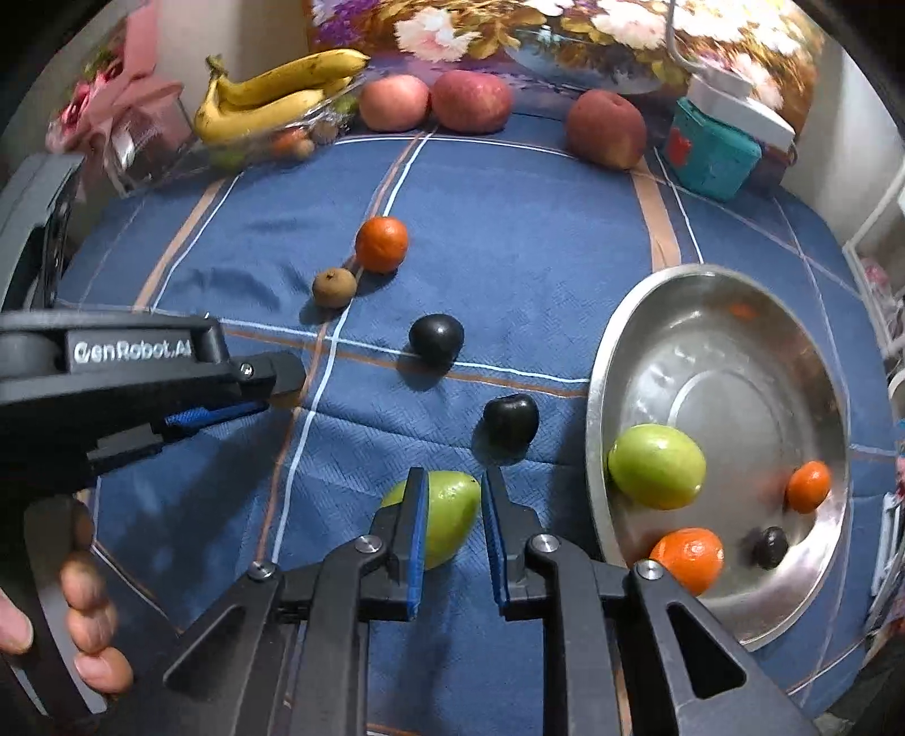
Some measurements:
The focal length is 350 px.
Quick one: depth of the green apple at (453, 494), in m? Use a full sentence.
The camera is separated from the green apple at (453, 494) by 0.119 metres.
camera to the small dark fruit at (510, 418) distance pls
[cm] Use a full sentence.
The small dark fruit at (510, 418) has a depth from the camera of 15.5 centimetres.
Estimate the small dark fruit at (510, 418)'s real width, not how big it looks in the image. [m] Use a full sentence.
The small dark fruit at (510, 418) measures 0.025 metres across.
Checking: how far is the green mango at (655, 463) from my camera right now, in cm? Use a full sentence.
Looking through the camera, the green mango at (655, 463) is about 13.0 centimetres away.
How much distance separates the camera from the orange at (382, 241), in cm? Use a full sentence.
The orange at (382, 241) appears at a camera distance of 18.6 centimetres.
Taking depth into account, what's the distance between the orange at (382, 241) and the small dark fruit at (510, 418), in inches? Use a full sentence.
Taking depth into account, the orange at (382, 241) and the small dark fruit at (510, 418) are 4.8 inches apart.
